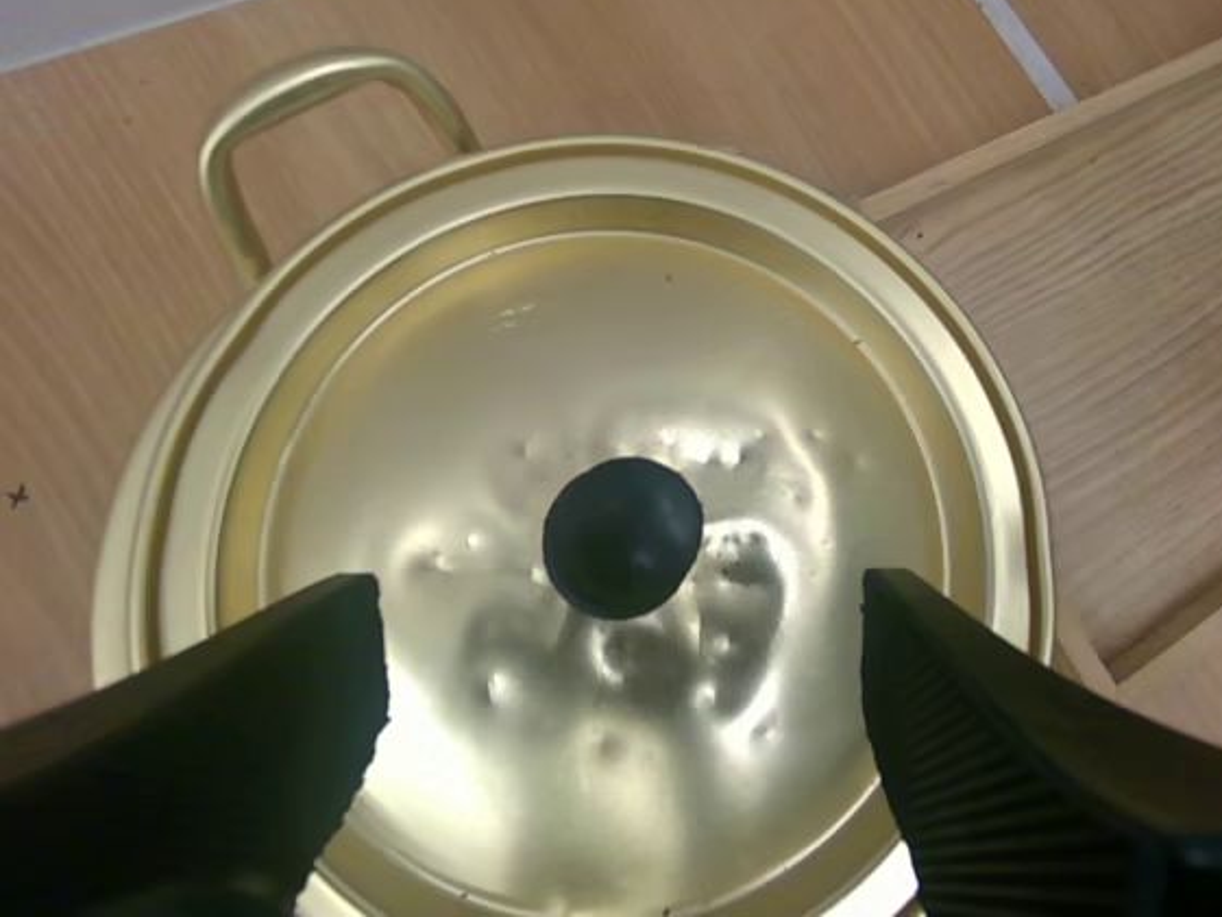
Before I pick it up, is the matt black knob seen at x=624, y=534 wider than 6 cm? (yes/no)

no

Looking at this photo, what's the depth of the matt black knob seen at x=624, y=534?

5.3 in

